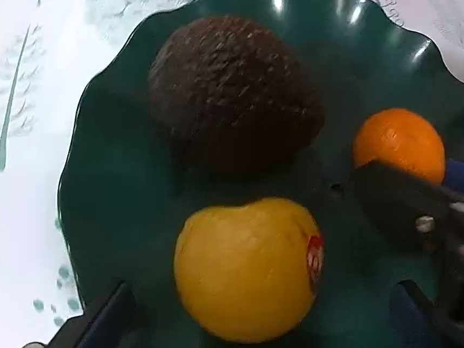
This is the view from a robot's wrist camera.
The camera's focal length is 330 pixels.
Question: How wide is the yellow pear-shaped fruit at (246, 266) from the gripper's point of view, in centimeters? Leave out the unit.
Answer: 4.8

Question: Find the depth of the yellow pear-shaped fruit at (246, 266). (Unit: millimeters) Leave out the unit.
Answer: 96

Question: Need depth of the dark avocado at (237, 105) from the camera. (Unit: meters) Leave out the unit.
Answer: 0.104

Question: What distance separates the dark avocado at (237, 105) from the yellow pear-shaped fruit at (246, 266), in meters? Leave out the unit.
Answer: 0.050

